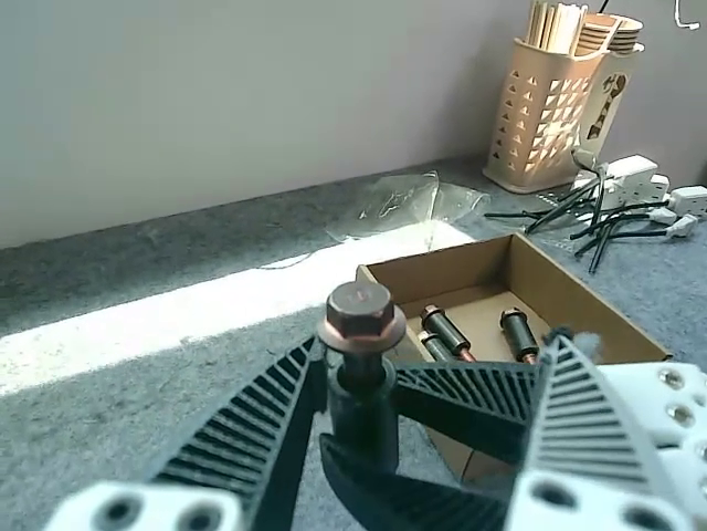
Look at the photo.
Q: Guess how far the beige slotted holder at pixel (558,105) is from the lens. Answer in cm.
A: 54 cm
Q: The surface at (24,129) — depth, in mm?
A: 397 mm
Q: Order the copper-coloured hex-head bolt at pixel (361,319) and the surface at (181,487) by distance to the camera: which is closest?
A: the surface at (181,487)
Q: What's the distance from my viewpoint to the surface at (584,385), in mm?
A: 101 mm
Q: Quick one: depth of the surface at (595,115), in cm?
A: 59 cm
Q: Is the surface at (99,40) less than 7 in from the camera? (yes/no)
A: no
